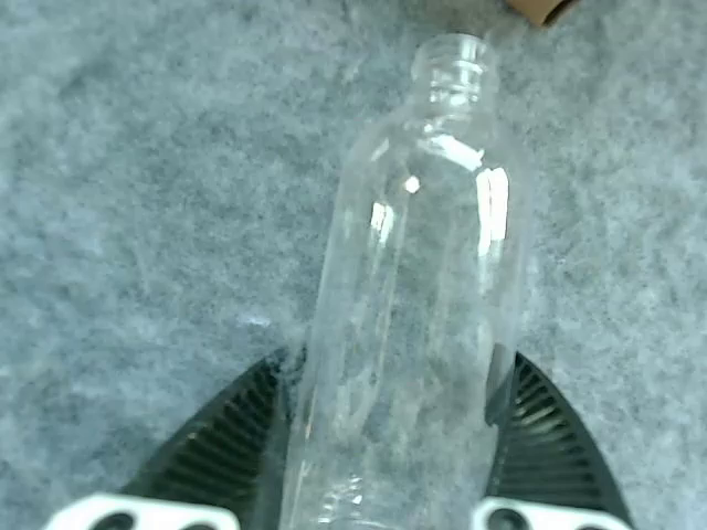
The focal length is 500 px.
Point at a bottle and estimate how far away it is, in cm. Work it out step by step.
Position in the image: (411, 348)
Opposite edges: (323, 272), (517, 310)
Size in pixels = sqrt((517 - 323)^2 + (310 - 272)^2) = 198 px
Real size ≈ 5.2 cm
Depth = focal length * real size / size in pixels = 500 * 5.2 / 198 = 13.1 cm
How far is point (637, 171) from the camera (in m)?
0.142
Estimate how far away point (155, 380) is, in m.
0.113
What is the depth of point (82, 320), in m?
0.111
